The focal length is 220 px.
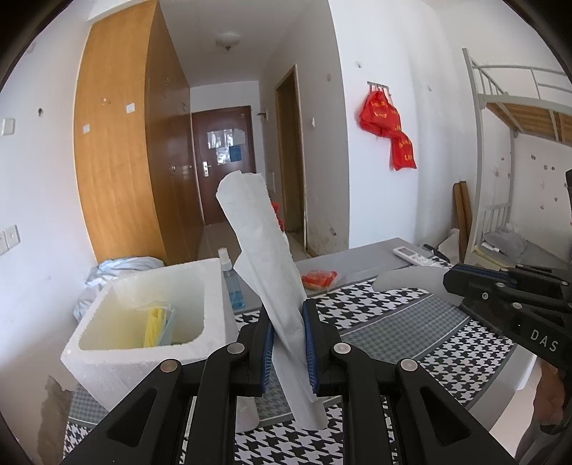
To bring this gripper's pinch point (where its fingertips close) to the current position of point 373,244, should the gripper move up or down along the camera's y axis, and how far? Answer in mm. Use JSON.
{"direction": "up", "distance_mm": 48}

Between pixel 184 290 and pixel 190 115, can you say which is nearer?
pixel 184 290

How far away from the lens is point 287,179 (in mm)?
2785

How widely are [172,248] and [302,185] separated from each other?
55.69 inches

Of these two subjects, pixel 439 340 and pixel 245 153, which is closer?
pixel 439 340

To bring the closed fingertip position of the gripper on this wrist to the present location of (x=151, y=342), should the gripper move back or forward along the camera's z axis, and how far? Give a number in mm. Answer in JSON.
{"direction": "forward", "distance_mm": 78}

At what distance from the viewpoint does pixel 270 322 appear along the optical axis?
0.10 m

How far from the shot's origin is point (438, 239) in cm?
189.9

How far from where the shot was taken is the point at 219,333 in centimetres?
15.6

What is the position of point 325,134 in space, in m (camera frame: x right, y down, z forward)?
(0.294, -0.892, 1.535)

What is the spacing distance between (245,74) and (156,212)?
9.995 feet

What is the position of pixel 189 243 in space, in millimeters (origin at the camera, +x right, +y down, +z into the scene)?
(-1037, -58, 2167)

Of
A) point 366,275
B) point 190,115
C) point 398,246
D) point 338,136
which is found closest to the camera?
point 366,275

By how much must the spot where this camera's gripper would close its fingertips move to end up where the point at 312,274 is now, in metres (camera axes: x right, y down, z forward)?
(0.056, 0.025, 0.370)

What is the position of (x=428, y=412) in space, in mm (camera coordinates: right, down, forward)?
(47, 54, 46)

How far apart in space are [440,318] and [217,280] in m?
0.40

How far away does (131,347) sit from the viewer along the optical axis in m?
0.22

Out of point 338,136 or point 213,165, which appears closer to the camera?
point 338,136

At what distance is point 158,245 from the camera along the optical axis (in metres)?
1.27

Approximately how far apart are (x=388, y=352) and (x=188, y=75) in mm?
3748

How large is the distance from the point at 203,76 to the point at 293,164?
211.9 cm

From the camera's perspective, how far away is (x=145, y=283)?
0.25 m

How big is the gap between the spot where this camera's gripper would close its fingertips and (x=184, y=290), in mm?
199

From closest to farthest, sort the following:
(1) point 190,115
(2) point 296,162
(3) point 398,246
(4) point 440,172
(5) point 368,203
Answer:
1. (3) point 398,246
2. (5) point 368,203
3. (4) point 440,172
4. (2) point 296,162
5. (1) point 190,115

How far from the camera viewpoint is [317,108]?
60.26 inches

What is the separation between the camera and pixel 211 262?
276 mm

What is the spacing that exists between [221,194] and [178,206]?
2.08m
